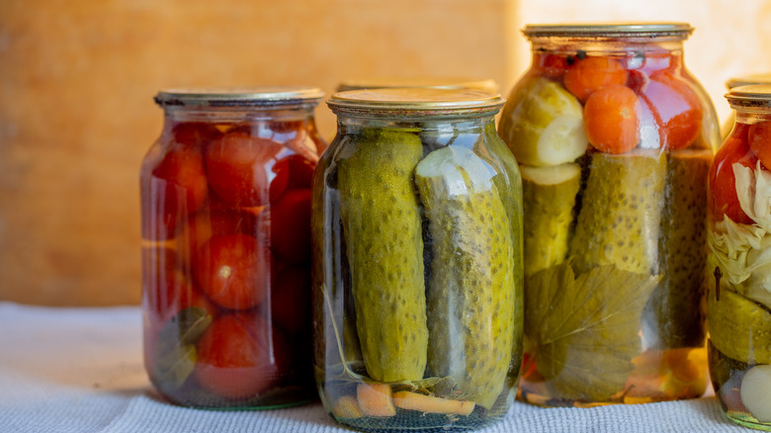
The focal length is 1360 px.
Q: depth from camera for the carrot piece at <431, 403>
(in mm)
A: That's 676 millimetres.
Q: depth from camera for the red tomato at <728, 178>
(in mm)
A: That's 680 millimetres.
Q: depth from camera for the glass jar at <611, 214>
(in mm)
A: That's 706 millimetres.
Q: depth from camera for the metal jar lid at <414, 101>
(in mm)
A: That's 657 millimetres.
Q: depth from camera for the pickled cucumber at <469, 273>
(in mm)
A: That's 666 millimetres.
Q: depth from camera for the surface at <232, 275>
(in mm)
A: That's 726 millimetres.
